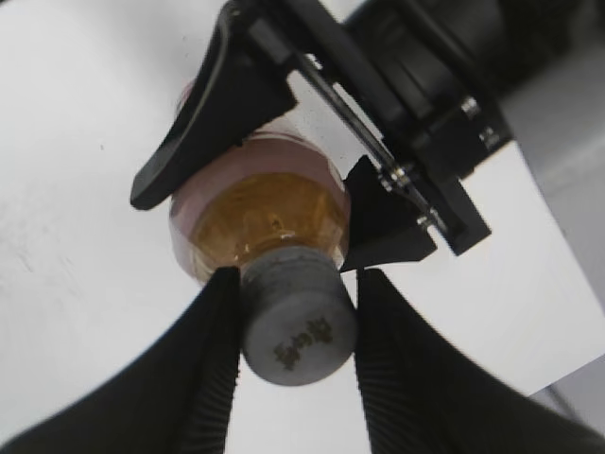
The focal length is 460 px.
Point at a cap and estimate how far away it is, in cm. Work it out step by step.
Pixel: (297, 325)
Opposite edges: (299, 246), (299, 385)
Size in the image = 385 - 246 = 139 px
Real size ≈ 3.4 cm
Depth = focal length × real size / size in the image = 460 × 3.4 / 139 = 11.3 cm
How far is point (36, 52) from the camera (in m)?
0.261
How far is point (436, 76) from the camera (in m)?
0.127
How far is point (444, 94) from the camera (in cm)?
12.6
